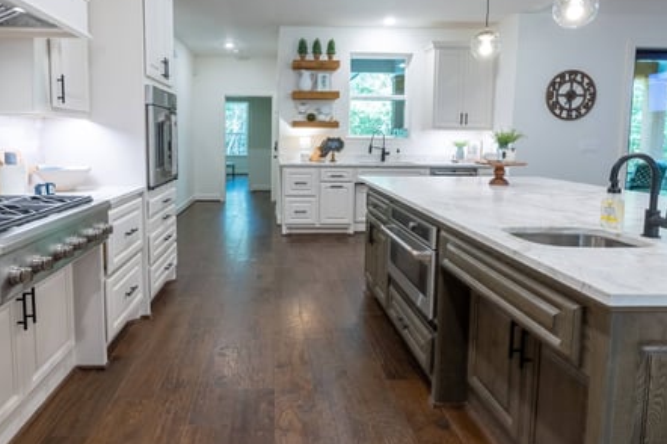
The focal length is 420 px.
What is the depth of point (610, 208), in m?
1.433
